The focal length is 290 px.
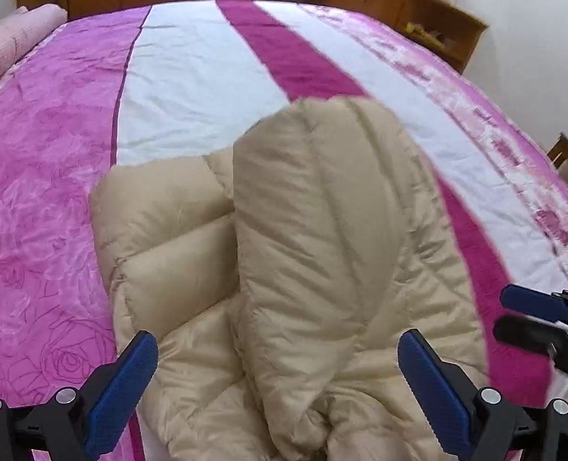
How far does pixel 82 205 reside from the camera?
0.283 m

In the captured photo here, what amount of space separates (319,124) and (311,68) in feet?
1.698

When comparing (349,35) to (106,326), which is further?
(349,35)

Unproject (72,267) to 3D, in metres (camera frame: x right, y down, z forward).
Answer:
(-0.212, 0.033, 0.238)

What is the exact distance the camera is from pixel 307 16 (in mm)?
982

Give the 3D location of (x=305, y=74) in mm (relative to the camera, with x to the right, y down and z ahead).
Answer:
(45, -326, 549)

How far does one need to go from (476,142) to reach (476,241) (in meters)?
0.323

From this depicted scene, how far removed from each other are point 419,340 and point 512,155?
2.446 ft

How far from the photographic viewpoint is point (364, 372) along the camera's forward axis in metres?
0.136

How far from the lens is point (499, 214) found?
15.68 inches

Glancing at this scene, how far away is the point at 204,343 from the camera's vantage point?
0.459 feet

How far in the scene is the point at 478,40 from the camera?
141.5cm

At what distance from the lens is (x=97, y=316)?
0.706ft

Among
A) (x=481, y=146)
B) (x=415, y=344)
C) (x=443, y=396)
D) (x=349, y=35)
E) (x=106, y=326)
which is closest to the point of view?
(x=443, y=396)

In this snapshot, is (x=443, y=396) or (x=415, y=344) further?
(x=415, y=344)

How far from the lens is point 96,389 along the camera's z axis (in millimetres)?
62

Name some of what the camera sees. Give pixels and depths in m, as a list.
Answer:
- beige puffer jacket (279, 275): 0.137 m
- striped pink bedspread (41, 209): 0.267 m

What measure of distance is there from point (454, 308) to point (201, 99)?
448mm
